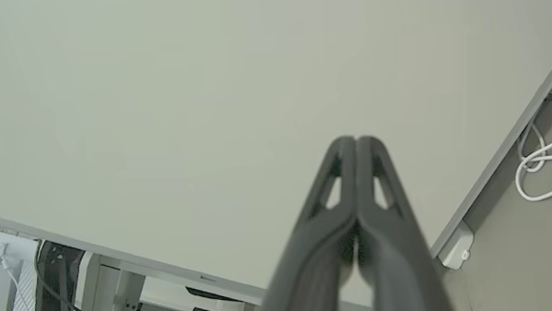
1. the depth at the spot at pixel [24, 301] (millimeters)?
1393
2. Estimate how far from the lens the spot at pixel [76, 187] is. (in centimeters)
93.2
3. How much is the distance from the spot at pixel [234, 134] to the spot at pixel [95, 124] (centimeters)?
23.7
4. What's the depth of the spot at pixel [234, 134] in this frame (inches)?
32.7
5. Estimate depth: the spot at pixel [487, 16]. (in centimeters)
65.9
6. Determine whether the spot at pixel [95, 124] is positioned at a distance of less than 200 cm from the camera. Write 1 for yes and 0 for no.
1
